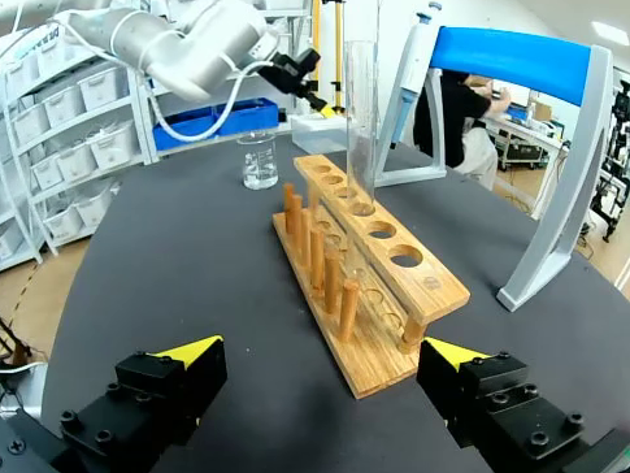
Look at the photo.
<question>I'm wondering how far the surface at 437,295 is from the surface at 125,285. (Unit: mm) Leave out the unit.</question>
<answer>317</answer>
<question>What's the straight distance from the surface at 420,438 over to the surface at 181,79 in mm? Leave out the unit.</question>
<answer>476</answer>
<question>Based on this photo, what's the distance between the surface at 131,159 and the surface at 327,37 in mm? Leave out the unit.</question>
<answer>1818</answer>
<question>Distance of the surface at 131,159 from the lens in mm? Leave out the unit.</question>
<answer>1471</answer>
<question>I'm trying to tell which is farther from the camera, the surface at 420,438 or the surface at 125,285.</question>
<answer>surface at 125,285</answer>
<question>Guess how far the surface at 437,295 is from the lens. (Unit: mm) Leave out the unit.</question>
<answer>134</answer>
